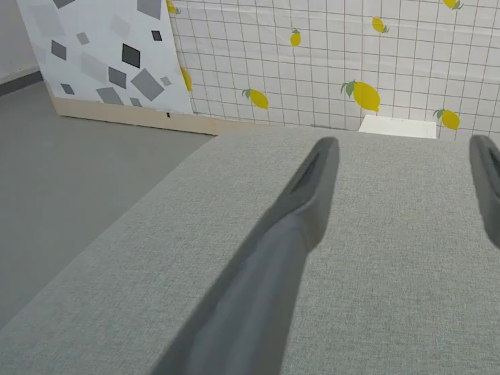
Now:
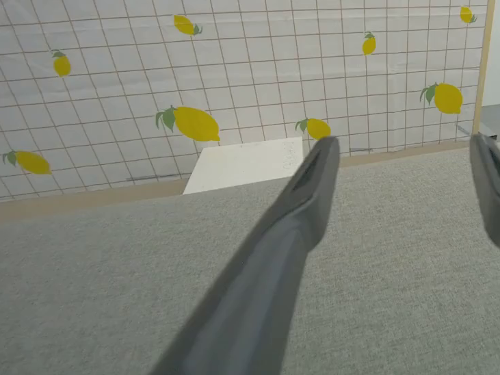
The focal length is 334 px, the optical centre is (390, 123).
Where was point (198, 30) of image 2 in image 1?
[386, 30]
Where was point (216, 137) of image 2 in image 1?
[376, 108]
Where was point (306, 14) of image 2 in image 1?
[464, 29]
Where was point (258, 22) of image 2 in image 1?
[428, 30]
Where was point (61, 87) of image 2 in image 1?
[290, 53]
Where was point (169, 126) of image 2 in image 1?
[349, 93]
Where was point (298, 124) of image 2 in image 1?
[436, 112]
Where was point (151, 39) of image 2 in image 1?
[354, 31]
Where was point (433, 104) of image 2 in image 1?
out of view
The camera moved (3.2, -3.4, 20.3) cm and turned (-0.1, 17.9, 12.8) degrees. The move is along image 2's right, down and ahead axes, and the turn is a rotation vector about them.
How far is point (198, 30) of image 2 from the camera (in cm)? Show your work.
In image 1: (386, 30)
Lens distortion: small
With the camera's turn undone = (386, 30) rotated by (0.1, -17.9, -12.8) degrees = (256, 39)
Shift in x = 256 - 198 = 58 px
Pixels from centre = 256 - 390 = -134 px
Depth = (focal length * move right - pixels from centre * move ahead) / shift = (334 * 3.2 - (-134) * 20.3) / 58 = (1068.8 - (-2720.2)) / 58 = 3789 / 58 = 65.3 cm
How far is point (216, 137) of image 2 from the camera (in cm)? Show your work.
In image 1: (376, 108)
Lens distortion: small
With the camera's turn undone = (376, 108) rotated by (0.1, -17.9, -12.8) degrees = (264, 122)
Shift in x = 264 - 216 = 48 px
Pixels from centre = 264 - 390 = -126 px
Depth = (focal length * move right - pixels from centre * move ahead) / shift = (334 * 3.2 - (-126) * 20.3) / 48 = (1068.8 - (-2557.8)) / 48 = 3626.6 / 48 = 75.6 cm
